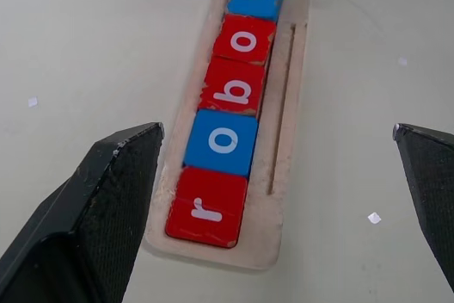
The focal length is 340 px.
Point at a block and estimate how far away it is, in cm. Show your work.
Location: (220, 144)
Endpoints: (190, 136), (253, 147)
Span in the image = √((253 − 190)² + (147 − 136)²) = 64 px
True span ≈ 3.1 cm
Depth = focal length × true span ÷ span in the image = 340 × 3.1 ÷ 64 = 16.5 cm
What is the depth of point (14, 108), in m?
0.185
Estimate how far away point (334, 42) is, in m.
0.208
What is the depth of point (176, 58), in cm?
20.2
